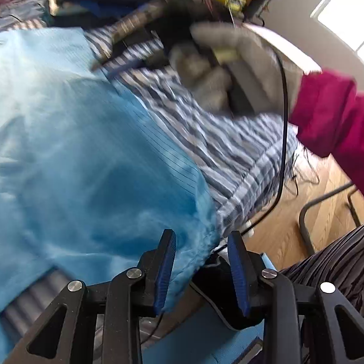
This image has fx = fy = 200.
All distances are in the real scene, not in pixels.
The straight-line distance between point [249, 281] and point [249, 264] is 13 millimetres.
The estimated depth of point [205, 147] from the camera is 250 millimetres.
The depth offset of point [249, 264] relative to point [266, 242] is -464 millimetres.
